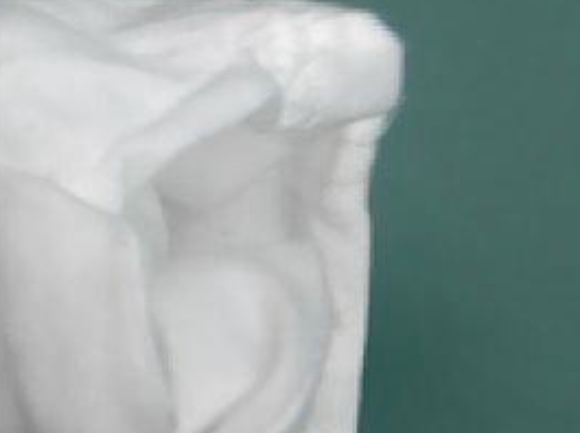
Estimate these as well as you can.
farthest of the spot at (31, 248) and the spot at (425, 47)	spot at (425, 47)
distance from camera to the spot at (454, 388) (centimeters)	19
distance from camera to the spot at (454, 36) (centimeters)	19
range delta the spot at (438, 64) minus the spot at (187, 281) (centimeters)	7
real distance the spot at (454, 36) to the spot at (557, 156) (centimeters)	3
